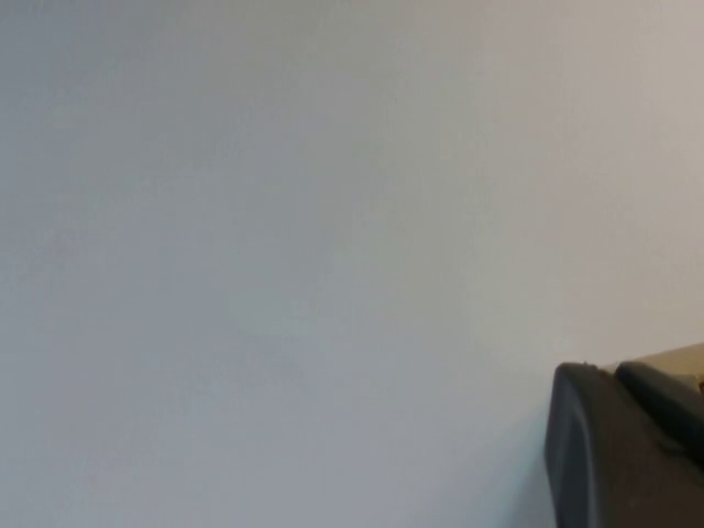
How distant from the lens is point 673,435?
90 mm

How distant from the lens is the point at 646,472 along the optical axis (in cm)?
8.0

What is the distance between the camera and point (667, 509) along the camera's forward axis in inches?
2.83

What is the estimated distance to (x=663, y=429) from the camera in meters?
0.092

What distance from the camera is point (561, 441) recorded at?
0.110 meters

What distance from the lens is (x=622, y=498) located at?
74 mm

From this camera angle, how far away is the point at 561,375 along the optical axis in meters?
0.113

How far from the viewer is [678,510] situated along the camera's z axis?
7.2 cm
